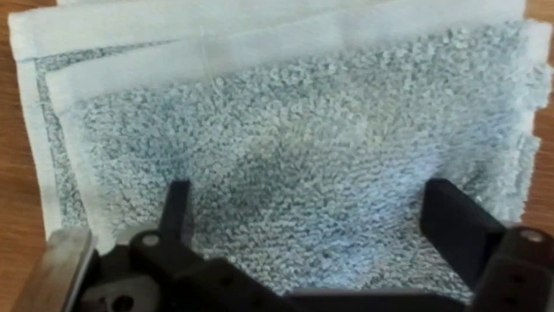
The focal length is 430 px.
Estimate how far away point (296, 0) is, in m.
0.153
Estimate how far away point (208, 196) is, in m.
0.169
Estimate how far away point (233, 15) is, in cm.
15.4
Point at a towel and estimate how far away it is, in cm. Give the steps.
Location: (284, 118)
Endpoints: (34, 161), (533, 133)
Span in pixels = sqrt((533 - 34)^2 + (161 - 133)^2) = 500 px
Physical span: about 18.9 cm
Depth = focal length * physical span / span in pixels = 430 * 18.9 / 500 = 16.3 cm
